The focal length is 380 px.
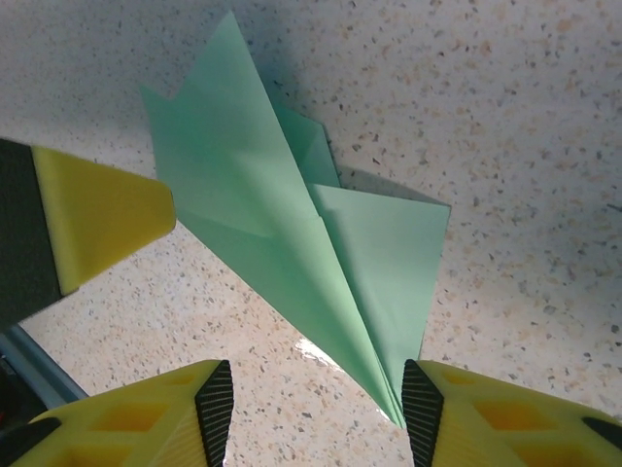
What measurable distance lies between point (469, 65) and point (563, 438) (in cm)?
13.0

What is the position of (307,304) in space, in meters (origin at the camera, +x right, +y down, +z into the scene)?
(-0.002, 0.032, 0.186)

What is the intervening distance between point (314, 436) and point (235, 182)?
0.440ft

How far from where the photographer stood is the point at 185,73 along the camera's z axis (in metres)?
0.24

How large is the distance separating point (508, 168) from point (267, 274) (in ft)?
0.40

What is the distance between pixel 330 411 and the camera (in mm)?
179

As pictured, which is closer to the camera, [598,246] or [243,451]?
[598,246]

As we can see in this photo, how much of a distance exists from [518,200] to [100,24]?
0.34 m

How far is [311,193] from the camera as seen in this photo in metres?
0.18

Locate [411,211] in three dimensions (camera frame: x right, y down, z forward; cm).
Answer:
(4.1, -1.1, 15.6)

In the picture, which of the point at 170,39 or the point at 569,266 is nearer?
the point at 569,266

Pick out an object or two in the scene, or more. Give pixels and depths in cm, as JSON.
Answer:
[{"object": "paper plane", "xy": [311, 253], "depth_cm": 18.3}]

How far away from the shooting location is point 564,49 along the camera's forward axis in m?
0.13

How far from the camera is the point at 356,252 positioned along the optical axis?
171 mm

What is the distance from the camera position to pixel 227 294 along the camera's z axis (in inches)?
8.59

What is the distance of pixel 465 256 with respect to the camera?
0.14 meters

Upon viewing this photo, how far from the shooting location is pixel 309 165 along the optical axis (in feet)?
0.60

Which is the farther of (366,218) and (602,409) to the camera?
(366,218)
